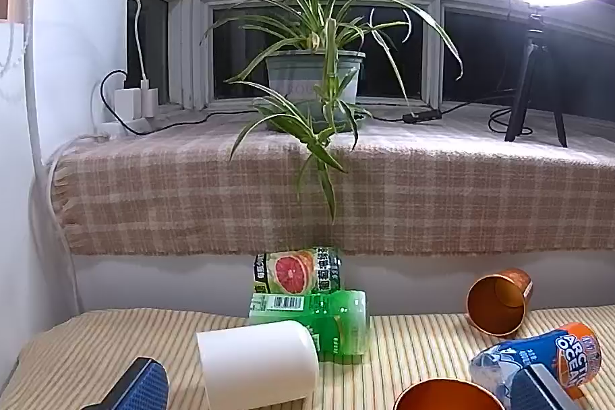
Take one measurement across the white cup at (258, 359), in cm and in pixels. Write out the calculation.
Actual span ≈ 7.1 cm
Opposite edges: (252, 324), (267, 407)
Span in pixels = √((267 - 252)² + (407 - 324)²) = 84 px
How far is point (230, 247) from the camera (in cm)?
50.0
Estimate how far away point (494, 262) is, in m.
0.518
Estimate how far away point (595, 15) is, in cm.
105.5
